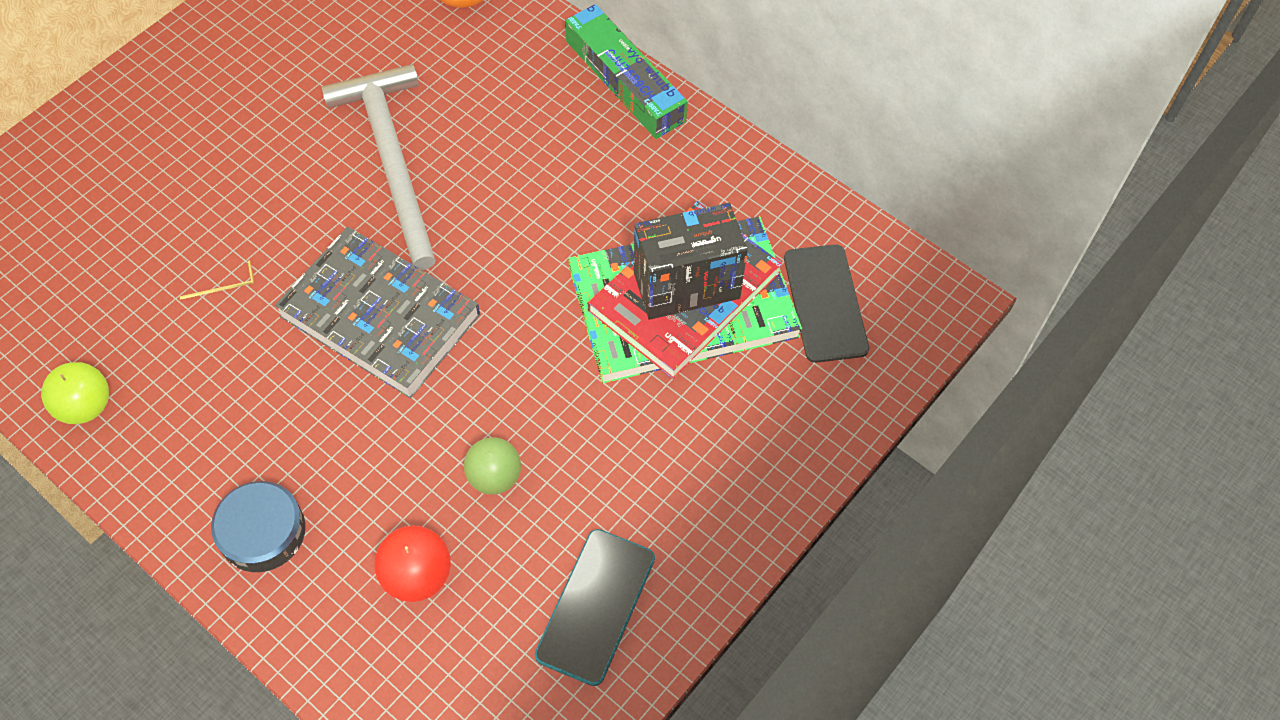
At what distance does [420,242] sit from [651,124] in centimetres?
30.4

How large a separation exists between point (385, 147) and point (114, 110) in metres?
0.337

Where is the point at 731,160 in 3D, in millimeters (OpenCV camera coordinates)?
(106, -231, 1534)

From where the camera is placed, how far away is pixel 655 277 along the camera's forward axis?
4.314 feet

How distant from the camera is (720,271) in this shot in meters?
1.339

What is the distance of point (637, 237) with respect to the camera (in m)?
1.332

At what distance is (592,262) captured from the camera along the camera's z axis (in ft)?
4.732

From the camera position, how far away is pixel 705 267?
1.324 metres

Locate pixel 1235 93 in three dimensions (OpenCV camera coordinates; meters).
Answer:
(1.206, -0.540, 2.681)

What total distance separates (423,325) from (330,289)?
0.112 metres

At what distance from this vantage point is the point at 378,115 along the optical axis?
5.009 feet

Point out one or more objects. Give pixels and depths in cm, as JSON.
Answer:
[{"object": "phone", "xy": [826, 303], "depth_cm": 143.4}, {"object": "box", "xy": [689, 260], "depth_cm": 131.0}]

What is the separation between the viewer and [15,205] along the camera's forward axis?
149.2cm

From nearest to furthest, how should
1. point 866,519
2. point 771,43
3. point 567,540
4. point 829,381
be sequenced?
point 567,540 → point 829,381 → point 771,43 → point 866,519

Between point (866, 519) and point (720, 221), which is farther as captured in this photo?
point (866, 519)

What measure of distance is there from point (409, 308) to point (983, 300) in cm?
62.2

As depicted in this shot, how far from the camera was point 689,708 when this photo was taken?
2078 mm

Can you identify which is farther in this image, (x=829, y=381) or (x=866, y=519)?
(x=866, y=519)
